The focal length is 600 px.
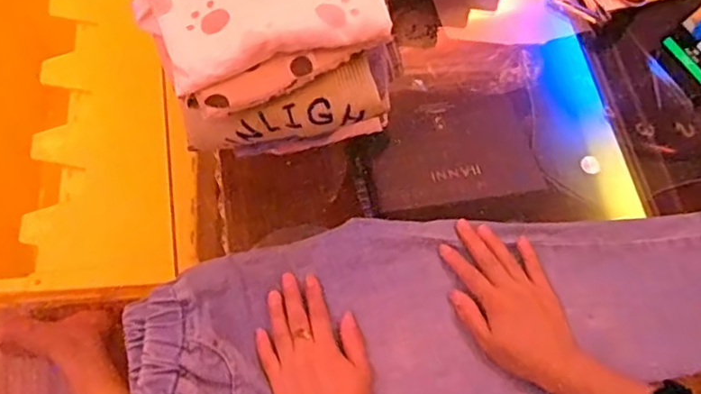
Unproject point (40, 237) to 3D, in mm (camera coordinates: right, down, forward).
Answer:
(-397, 51, 761)

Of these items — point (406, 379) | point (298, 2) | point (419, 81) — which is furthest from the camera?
point (419, 81)

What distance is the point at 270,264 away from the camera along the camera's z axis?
599mm

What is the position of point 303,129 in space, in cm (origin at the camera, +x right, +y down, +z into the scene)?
(-4.0, -5.7, 50.3)

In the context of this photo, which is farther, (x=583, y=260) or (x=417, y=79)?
(x=417, y=79)

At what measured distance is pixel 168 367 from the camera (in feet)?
1.721

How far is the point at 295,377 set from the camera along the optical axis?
21.76 inches

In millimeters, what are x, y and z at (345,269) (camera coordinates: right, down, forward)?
(-5, 72, 608)

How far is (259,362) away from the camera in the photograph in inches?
22.20

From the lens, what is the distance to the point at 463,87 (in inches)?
31.47

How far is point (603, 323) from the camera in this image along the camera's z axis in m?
0.594

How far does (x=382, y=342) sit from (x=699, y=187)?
535mm

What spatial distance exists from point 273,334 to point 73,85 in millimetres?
520

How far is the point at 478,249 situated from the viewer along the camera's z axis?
60.2 centimetres

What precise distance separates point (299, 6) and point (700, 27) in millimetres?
484

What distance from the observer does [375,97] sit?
0.491m

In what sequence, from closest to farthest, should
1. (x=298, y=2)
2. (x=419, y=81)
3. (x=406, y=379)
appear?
(x=298, y=2) → (x=406, y=379) → (x=419, y=81)

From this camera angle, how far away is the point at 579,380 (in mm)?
526

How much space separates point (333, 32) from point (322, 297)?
267mm

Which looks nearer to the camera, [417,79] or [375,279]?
[375,279]

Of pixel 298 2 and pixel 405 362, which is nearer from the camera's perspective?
pixel 298 2

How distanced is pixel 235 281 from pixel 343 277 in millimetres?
107

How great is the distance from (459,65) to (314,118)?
1.200ft
